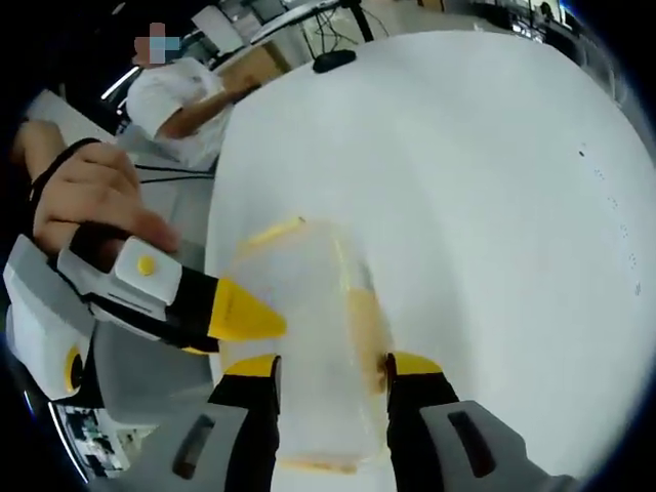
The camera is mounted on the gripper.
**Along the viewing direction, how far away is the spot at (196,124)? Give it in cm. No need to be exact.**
Looks like 59 cm.

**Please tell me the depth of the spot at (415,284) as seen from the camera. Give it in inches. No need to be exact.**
Roughly 7 in.

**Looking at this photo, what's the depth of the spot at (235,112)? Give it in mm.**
Depth: 440 mm.

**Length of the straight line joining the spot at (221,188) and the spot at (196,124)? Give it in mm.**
Somewhere around 552 mm.

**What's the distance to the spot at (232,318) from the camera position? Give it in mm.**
88 mm, roughly.

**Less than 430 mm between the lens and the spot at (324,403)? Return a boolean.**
True

